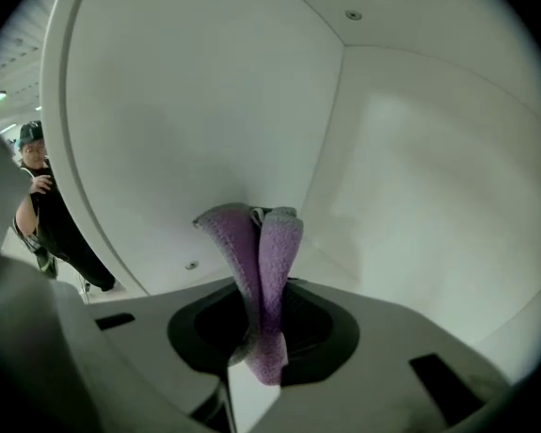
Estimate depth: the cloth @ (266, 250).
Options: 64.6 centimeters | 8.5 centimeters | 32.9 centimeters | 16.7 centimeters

8.5 centimeters

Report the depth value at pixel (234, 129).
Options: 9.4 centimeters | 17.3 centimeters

9.4 centimeters

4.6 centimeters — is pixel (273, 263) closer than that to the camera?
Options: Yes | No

No

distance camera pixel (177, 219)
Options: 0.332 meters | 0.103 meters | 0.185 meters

0.103 meters

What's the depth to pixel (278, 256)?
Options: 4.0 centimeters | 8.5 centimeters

8.5 centimeters

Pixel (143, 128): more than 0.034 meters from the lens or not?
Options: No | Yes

Yes

